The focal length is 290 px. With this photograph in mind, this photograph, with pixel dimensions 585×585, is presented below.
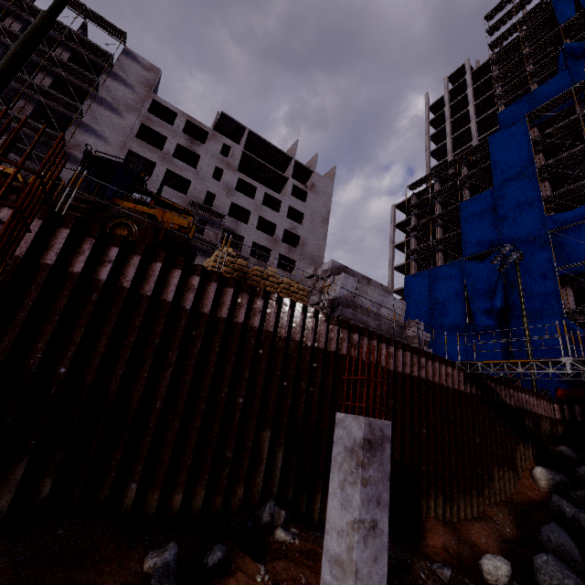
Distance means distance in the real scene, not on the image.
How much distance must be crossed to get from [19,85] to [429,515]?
4399cm

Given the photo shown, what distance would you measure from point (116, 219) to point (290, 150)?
44.3m

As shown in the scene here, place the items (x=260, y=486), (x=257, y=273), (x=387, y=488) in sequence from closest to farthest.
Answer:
1. (x=387, y=488)
2. (x=260, y=486)
3. (x=257, y=273)

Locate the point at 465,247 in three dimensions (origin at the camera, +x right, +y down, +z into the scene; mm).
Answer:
(20412, -5332, 34469)

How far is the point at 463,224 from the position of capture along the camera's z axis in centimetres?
3566

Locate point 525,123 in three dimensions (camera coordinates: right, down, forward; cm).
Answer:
(2652, -1922, 3334)

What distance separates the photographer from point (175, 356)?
23.5 feet

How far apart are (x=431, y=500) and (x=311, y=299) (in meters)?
8.90

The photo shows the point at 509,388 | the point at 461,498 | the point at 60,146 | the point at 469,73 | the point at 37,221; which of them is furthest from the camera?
the point at 469,73

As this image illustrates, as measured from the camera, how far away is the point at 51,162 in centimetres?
301

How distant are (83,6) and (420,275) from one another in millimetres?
48210

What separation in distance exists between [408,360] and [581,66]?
46721 mm

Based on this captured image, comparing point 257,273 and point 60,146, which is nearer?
point 60,146

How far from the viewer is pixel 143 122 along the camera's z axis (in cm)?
3309

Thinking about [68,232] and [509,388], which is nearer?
[68,232]

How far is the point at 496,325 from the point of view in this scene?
28578mm

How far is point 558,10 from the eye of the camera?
38.8m

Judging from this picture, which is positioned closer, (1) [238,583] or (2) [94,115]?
(1) [238,583]

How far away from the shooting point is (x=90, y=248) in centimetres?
670

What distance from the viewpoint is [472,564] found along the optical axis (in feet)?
29.8

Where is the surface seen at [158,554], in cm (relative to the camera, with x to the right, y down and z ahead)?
(-233, 456, 509)

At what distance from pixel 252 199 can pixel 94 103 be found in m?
19.1

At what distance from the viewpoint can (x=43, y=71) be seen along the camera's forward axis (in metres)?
28.7
